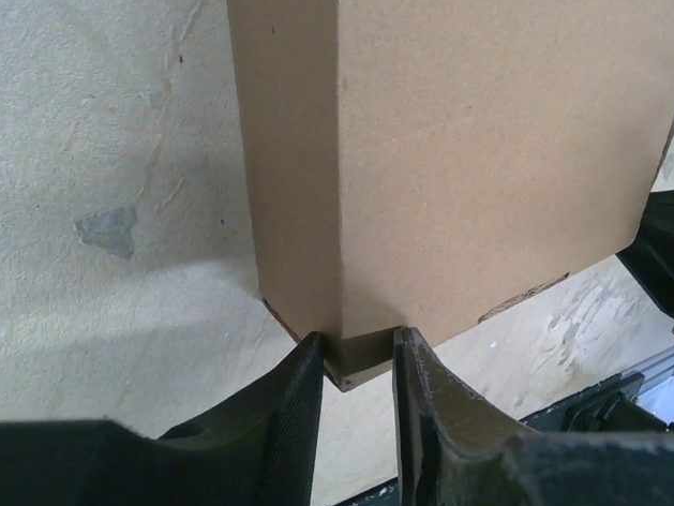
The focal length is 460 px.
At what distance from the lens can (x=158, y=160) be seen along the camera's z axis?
145 millimetres

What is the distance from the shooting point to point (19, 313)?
14.2cm

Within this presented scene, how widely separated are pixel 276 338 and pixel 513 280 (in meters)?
0.10

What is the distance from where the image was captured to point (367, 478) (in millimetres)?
288

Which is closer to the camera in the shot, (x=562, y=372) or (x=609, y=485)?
(x=609, y=485)

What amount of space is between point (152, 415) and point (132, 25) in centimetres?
13.3

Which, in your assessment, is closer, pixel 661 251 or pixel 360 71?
pixel 360 71

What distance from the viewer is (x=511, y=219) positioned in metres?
0.15

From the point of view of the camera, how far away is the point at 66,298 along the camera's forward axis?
148 mm

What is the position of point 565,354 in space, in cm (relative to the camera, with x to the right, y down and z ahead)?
(21.0, 9.3, 40.0)

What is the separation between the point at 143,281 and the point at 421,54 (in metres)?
0.11

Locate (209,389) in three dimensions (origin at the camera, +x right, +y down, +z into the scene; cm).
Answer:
(-5.1, 5.5, 19.1)

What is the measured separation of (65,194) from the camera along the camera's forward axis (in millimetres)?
136

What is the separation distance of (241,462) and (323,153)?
7.8cm

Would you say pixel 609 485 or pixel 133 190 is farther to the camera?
pixel 133 190

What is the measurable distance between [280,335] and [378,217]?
0.10 meters

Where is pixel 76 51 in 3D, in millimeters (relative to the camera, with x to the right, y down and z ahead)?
(-65, -51, 124)

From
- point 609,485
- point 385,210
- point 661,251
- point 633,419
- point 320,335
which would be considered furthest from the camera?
point 633,419

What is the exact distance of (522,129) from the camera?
0.440 ft

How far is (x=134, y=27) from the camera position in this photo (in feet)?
0.42

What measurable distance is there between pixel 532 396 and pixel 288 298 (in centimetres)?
32.7

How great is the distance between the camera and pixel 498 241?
15.1 cm

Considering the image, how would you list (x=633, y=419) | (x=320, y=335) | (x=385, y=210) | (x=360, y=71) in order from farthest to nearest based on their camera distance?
(x=633, y=419) → (x=320, y=335) → (x=385, y=210) → (x=360, y=71)
